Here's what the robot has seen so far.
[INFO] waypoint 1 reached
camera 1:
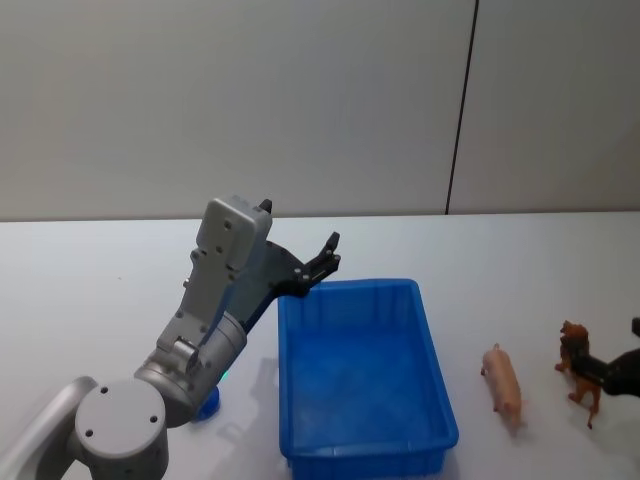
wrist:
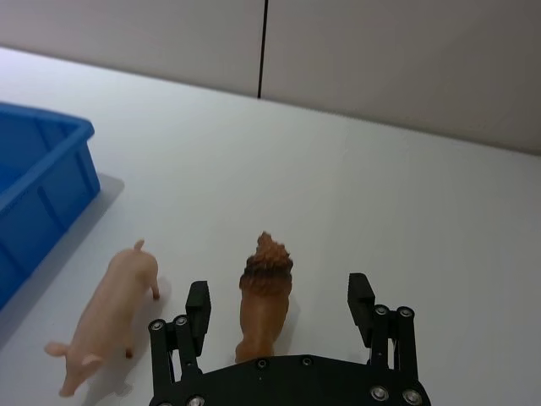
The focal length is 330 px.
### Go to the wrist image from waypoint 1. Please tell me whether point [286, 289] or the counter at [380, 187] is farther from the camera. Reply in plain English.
The counter at [380, 187], I'd say.

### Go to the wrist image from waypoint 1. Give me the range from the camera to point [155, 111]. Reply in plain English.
Roughly 439 millimeters from the viewpoint.

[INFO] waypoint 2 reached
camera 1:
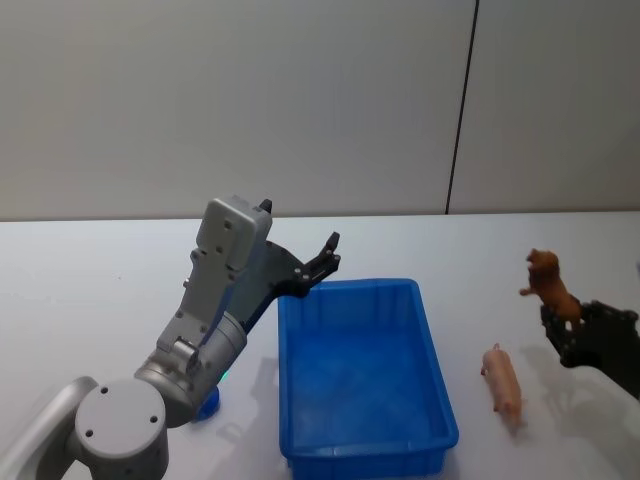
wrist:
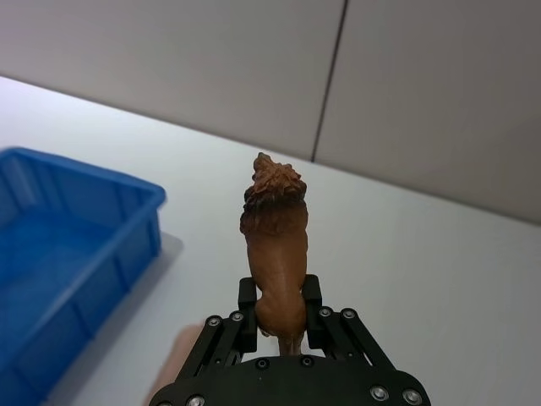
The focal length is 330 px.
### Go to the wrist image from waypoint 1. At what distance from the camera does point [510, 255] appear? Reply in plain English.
Roughly 309 millimeters from the viewpoint.

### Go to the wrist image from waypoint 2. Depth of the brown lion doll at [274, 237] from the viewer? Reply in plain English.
164 millimeters from the camera.

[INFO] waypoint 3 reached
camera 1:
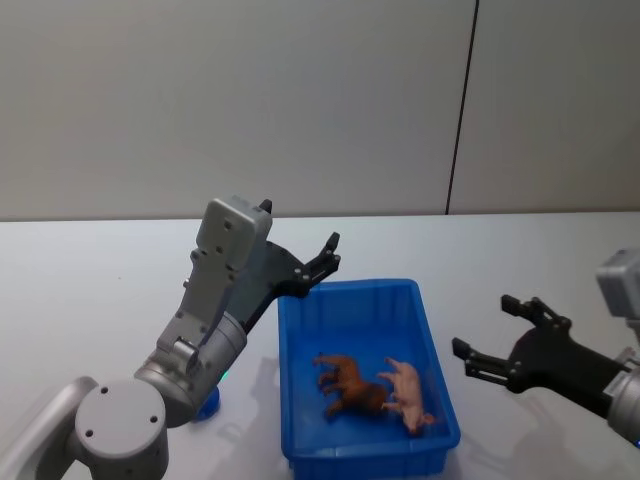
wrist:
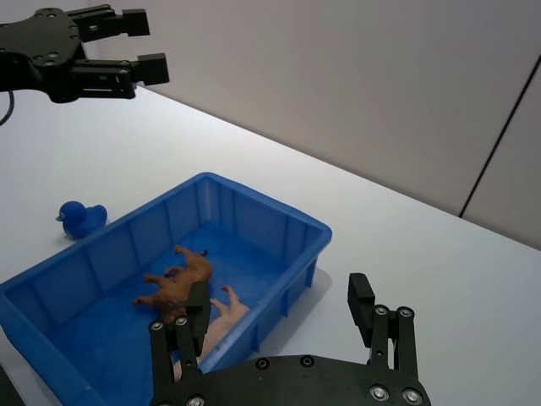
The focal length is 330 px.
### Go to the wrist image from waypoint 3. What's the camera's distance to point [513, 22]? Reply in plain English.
Depth: 359 millimeters.

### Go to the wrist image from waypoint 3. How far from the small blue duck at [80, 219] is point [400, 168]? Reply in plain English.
I get 448 millimeters.

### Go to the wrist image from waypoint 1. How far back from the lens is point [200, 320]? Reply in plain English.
Roughly 152 millimeters.

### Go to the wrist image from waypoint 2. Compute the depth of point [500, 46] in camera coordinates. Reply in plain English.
Depth: 349 millimeters.

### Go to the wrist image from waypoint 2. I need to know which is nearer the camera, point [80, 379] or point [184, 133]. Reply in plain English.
Point [80, 379] is closer.

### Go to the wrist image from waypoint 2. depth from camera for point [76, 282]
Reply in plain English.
219 millimeters, roughly.

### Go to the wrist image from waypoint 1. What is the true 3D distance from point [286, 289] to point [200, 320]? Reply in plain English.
Straight line: 67 millimeters.

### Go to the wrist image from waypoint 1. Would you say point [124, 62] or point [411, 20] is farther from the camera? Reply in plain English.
The more distant is point [124, 62].

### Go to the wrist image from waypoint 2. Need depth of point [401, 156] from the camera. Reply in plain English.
The camera is 454 millimeters from point [401, 156].

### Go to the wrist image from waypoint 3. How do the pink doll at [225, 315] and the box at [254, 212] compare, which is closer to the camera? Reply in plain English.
the pink doll

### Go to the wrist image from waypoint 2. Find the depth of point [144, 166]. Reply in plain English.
Roughly 453 millimeters from the viewpoint.

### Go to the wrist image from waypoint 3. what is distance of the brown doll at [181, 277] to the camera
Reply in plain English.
326 millimeters or so.

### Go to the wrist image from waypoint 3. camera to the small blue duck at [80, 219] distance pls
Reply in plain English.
Estimated at 390 millimeters.

